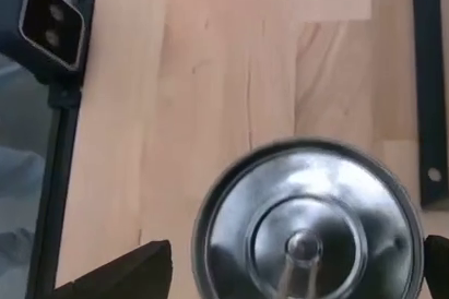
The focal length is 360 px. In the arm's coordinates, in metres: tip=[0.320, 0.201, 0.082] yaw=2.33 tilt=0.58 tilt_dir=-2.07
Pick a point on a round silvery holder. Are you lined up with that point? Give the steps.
Round silvery holder: at (306, 204)
Going straight down, the gripper lands at: (302, 250)
Gap right in the image ≈ 0.002 m
Gap up in the image ≈ 0.013 m
Image right, in the arm's axes = (cos(yaw), sin(yaw)) = (cos(2.33), sin(2.33)) = (-0.688, 0.725)
Image up, in the arm's axes = (-sin(yaw), cos(yaw)) = (-0.725, -0.688)
Move = gap right * image right + gap up * image up = 0.002 * (-0.688, 0.725) + 0.013 * (-0.725, -0.688) = (-0.011, -0.007) m
New position = tip + move = (0.320, 0.201) + (-0.011, -0.007) = (0.309, 0.194) m
Length of the move = sqrt((-0.011)^2 + (-0.007)^2) = 0.013 m
Lined up (within 0.02 m)? 0.013 < 0.02, so yes
